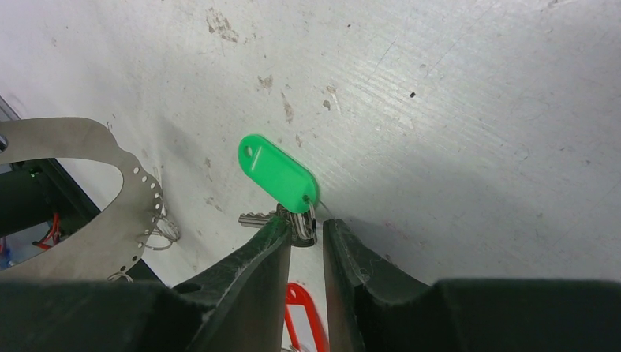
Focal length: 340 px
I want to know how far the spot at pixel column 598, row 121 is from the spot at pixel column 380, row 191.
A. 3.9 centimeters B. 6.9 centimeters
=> B.
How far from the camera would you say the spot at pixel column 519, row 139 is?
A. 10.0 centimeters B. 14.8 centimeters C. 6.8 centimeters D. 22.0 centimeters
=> A.
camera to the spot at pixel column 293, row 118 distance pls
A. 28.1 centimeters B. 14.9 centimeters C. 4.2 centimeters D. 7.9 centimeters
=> B.
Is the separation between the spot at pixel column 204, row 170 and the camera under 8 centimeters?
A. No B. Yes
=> A.
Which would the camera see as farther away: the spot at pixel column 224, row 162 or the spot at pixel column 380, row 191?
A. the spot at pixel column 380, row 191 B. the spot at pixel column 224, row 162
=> B.
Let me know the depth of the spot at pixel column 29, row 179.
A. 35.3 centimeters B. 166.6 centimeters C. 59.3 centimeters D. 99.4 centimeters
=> A.
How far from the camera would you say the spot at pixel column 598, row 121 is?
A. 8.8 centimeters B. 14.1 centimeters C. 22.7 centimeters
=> A.
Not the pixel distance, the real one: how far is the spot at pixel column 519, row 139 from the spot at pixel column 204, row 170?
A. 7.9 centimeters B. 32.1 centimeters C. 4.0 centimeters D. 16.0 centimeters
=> D.
